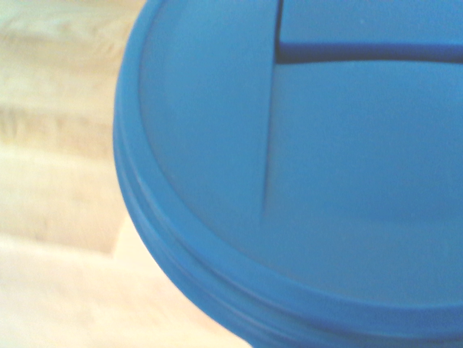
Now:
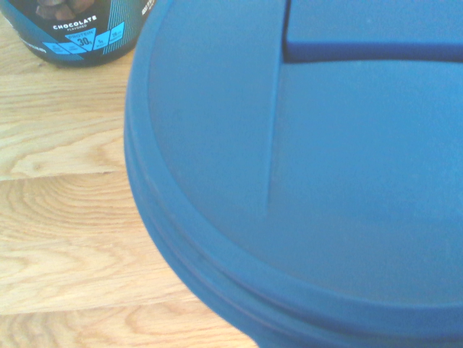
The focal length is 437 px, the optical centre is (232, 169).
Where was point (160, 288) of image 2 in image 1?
[76, 96]
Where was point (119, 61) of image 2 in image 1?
out of view
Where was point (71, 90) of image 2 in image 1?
out of view
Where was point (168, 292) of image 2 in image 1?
[79, 100]
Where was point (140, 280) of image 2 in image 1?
[65, 89]
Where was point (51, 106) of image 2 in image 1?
out of view
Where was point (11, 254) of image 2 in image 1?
out of view
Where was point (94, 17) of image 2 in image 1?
out of view
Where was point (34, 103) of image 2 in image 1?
out of view
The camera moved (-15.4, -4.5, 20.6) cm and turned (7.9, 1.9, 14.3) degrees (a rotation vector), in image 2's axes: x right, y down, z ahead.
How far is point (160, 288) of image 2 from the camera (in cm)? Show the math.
Match in image 1: (76, 96)
Lens distortion: small
Corrected for the turn = (76, 96) rotated by (-7.9, -1.9, -14.3) degrees = (55, 198)
Disparity in x = 55 - 160 = -105 px
Pixels from centre = 55 - 232 = -177 px
Depth = (focal length · move right - pixels from centre · move ahead) / disparity = (437 · (-15.4) - (-177) · 20.6) / (-105) = (-6729.8 - (-3646.2)) / (-105) = -3083.6 / (-105) = 29.4 cm
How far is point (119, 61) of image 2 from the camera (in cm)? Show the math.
Match in image 1: out of view, so can't triangulate
Estimated depth ≈ 37.3 cm
